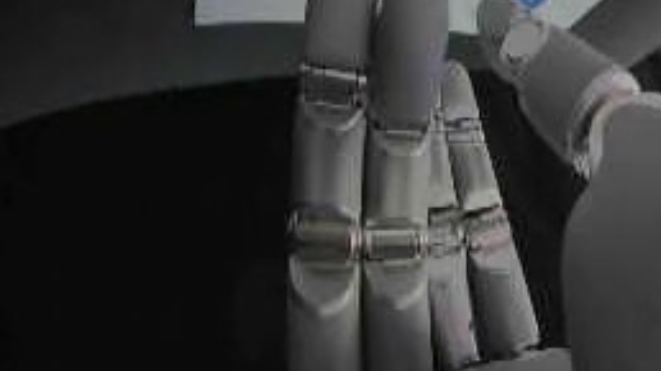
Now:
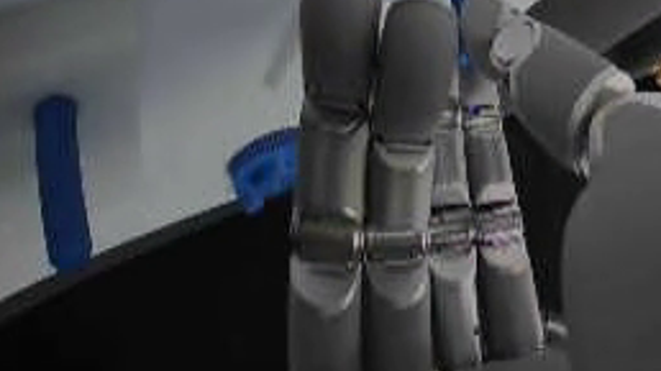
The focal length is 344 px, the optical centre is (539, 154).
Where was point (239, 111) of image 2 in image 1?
out of view
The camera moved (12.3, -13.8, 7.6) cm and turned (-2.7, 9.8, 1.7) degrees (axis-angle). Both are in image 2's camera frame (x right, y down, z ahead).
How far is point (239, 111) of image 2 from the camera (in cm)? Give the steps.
In image 1: out of view, so can't triangulate
Depth ~ 13.6 cm
